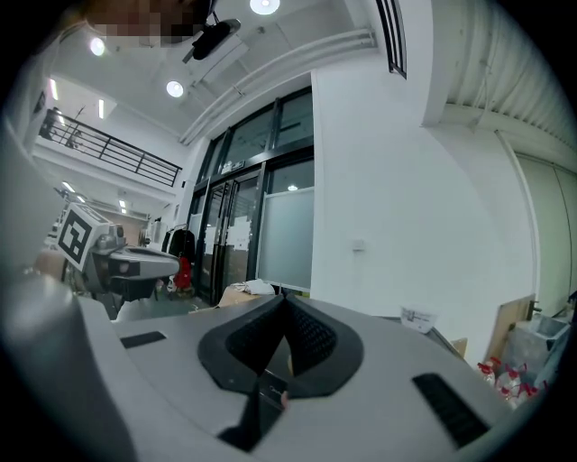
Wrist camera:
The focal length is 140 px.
Input: Tell me: the white wall at pixel <397, 181> or the surface at <317, 165>, which is nearer the camera?
Output: the white wall at pixel <397, 181>
Input: What's the z-distance of the surface at <234, 219> from the camera (meters)?
Output: 2.24m
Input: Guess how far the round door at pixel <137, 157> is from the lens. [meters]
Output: I can't spot any round door.
